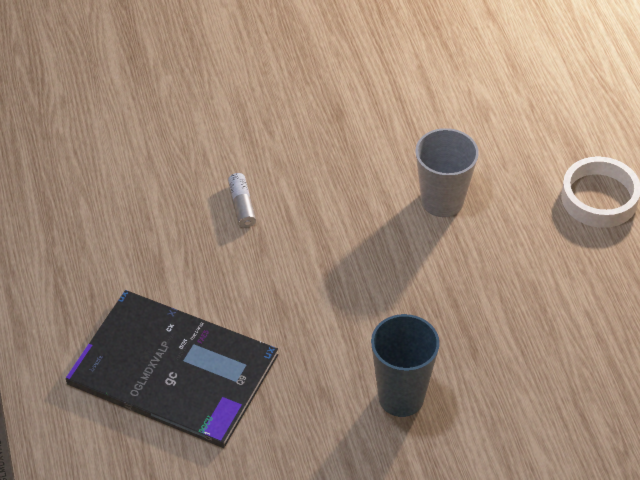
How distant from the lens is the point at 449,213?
184.4cm

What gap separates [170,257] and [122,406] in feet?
0.69

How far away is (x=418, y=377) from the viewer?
63.18 inches

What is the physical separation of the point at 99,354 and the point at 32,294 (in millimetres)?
127

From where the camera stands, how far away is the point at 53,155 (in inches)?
75.30

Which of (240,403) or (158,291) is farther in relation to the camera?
(158,291)

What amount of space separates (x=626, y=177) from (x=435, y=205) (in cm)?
23.8

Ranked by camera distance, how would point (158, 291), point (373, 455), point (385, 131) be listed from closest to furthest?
point (373, 455), point (158, 291), point (385, 131)

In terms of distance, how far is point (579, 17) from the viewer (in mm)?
2064

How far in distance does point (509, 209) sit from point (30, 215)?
57.3 cm

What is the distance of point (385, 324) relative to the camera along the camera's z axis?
1627 millimetres

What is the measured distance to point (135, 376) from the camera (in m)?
1.69

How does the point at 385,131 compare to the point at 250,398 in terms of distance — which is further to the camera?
the point at 385,131

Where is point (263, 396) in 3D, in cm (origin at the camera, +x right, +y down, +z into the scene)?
(-6.2, 17.1, 169.2)

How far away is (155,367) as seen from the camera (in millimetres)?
1701

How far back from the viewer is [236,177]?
1.86 metres

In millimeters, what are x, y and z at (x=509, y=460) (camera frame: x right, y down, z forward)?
(201, 233, 1641)
